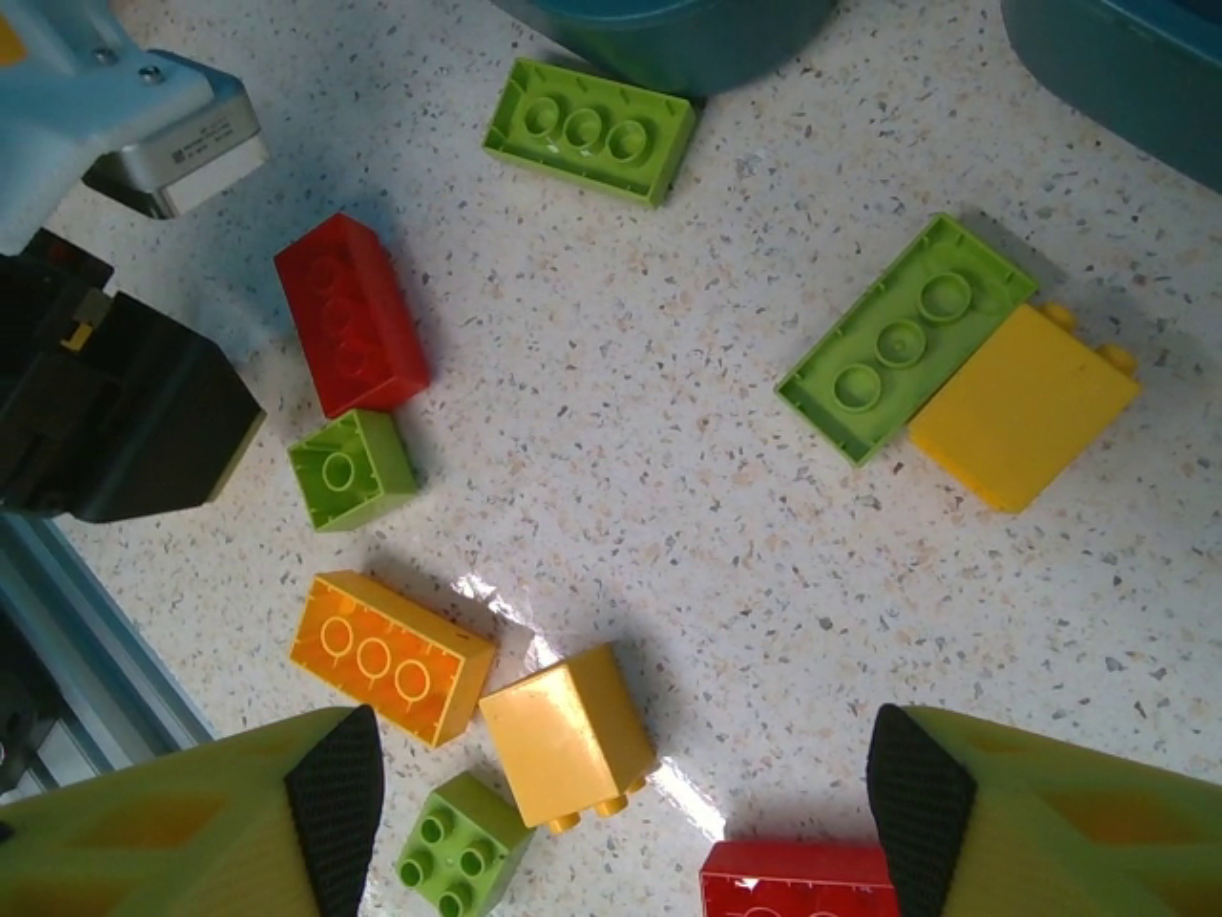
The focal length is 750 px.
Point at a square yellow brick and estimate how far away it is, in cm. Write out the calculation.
Position in the image: (568, 736)
Opposite edges: (540, 668), (600, 813)
Apparent size = √((600 - 540)² + (813 - 668)²) = 157 px
True size ≈ 4.2 cm
Depth = focal length × true size / apparent size = 750 × 4.2 / 157 = 20.1 cm
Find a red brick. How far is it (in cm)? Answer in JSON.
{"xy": [793, 883], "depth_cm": 19.3}
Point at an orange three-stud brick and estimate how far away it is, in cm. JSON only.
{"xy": [392, 656], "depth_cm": 23.7}
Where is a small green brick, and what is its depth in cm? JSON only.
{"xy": [453, 854], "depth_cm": 23.0}
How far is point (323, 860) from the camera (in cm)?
7.6
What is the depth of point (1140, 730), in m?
0.184
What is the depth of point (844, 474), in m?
0.212
